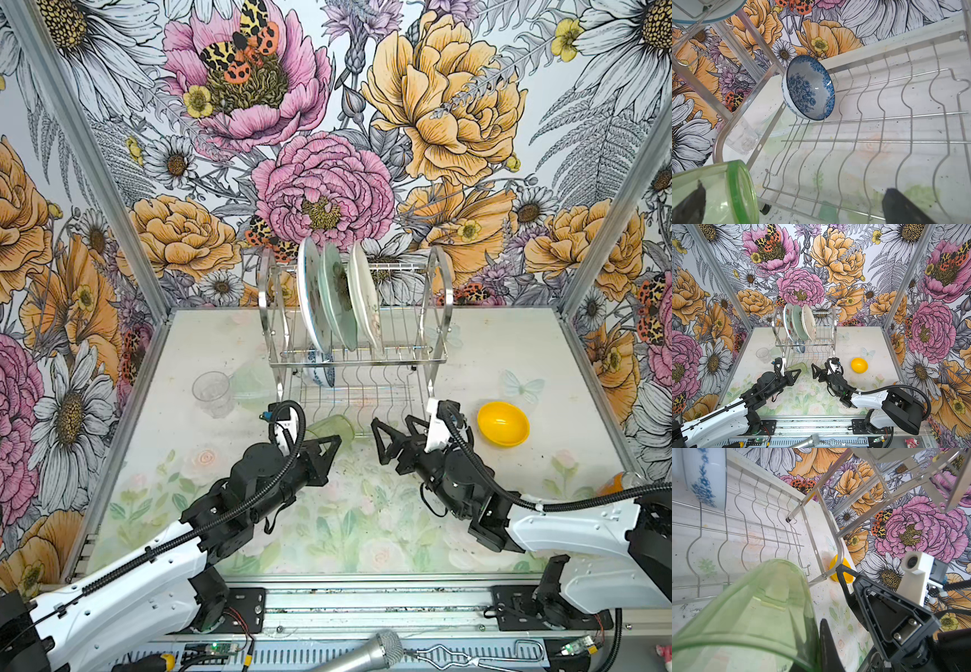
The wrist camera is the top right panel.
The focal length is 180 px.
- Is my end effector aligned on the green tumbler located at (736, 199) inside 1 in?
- no
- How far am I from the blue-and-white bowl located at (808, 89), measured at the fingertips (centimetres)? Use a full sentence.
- The distance separating the blue-and-white bowl located at (808, 89) from the fingertips is 29.8 cm.
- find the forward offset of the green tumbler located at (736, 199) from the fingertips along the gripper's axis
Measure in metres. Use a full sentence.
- Counting only the direction the gripper points, the green tumbler located at (736, 199) is ahead of the jaw tips by 0.041 m.
